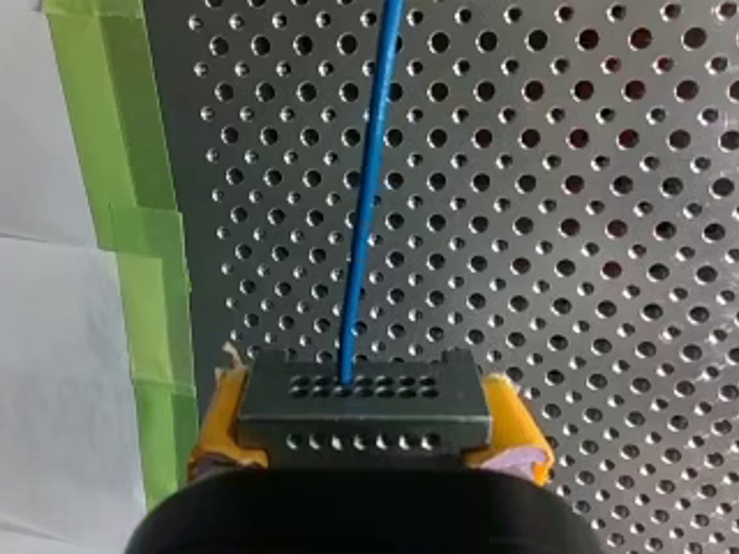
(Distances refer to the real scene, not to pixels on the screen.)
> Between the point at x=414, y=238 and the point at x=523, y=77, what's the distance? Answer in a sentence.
My estimate is 8.9 centimetres.
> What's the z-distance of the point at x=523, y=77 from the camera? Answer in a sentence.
The camera is 29.9 centimetres from the point at x=523, y=77.
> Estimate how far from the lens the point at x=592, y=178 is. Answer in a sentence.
It's about 31.0 centimetres away.
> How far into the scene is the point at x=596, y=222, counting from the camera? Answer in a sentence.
The point at x=596, y=222 sits about 31.7 centimetres away.
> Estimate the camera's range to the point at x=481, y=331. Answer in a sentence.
The depth is 35.1 centimetres.
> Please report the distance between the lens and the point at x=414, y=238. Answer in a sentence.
It's roughly 34.2 centimetres from the lens.
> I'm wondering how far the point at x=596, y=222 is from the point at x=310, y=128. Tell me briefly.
roughly 13.8 centimetres
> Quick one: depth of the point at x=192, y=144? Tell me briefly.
34.1 centimetres, roughly.
